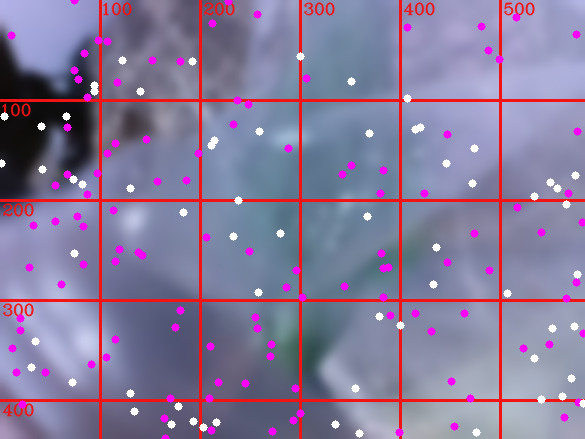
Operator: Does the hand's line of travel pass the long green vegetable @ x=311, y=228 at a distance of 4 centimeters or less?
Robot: Yes.
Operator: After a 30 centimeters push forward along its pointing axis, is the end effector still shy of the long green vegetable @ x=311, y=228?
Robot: No.
